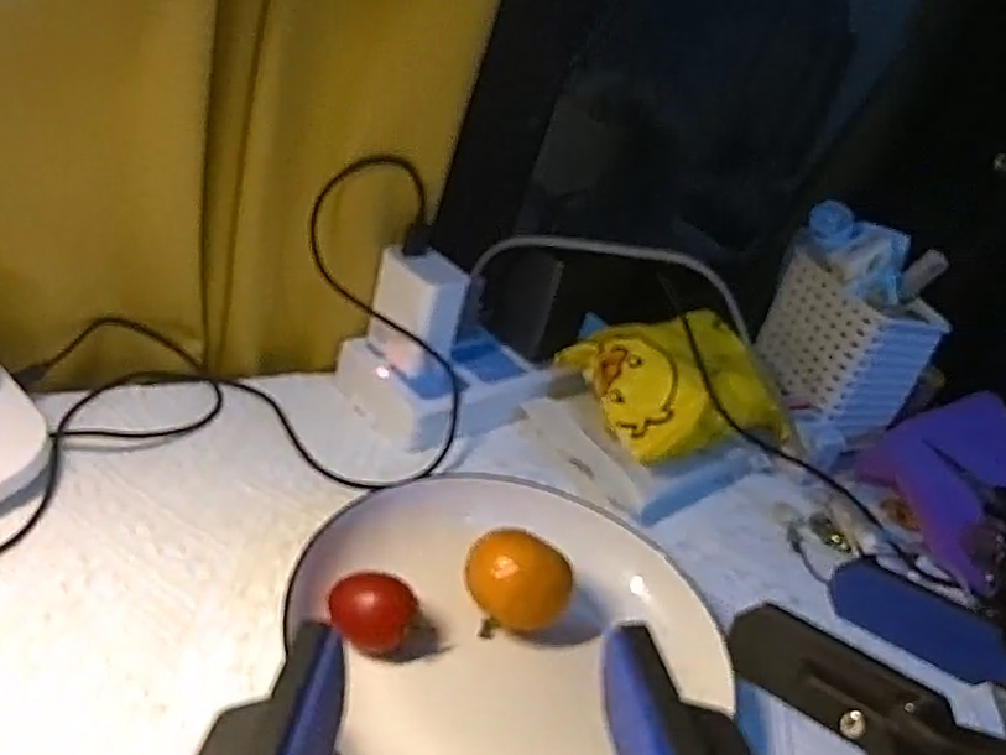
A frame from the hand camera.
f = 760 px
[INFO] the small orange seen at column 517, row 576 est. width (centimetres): 4.2
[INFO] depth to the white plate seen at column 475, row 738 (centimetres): 26.4
